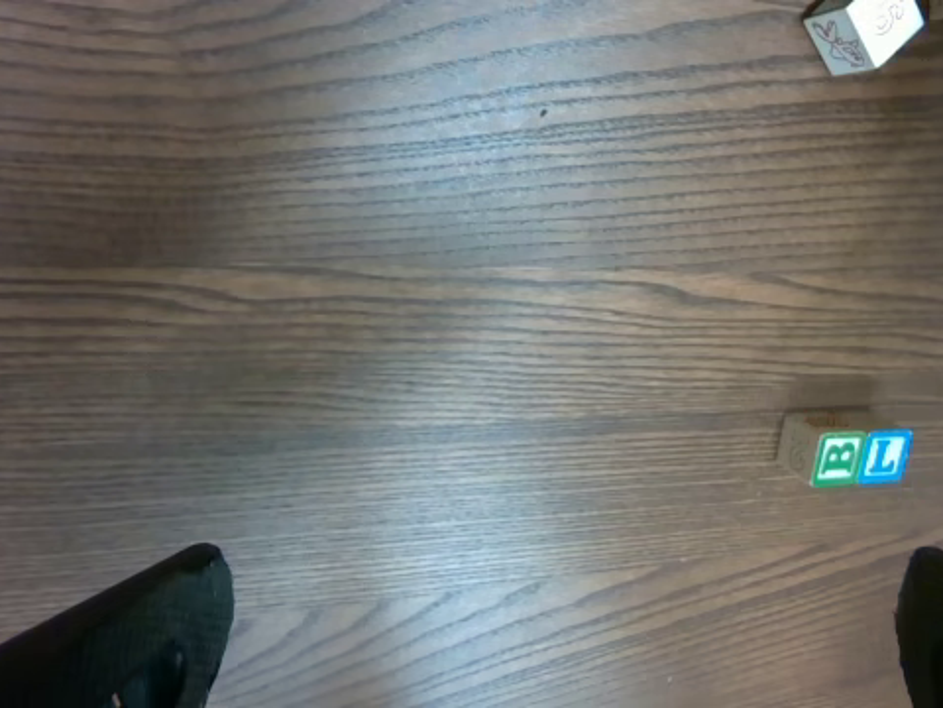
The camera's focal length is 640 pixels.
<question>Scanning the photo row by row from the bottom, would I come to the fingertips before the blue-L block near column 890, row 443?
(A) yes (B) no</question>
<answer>(A)</answer>
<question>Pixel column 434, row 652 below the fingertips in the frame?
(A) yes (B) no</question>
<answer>(A)</answer>
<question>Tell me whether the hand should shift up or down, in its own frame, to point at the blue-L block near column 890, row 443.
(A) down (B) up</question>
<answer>(A)</answer>
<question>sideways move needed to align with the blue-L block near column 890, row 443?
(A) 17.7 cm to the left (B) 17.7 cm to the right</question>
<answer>(B)</answer>
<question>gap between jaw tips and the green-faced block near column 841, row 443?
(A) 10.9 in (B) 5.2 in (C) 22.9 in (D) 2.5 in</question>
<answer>(A)</answer>
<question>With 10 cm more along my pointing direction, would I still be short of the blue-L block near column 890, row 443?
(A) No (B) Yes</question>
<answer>(B)</answer>
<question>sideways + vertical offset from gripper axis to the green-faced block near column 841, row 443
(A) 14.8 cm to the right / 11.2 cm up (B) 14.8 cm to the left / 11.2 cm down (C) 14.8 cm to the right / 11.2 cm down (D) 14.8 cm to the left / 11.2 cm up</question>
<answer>(C)</answer>
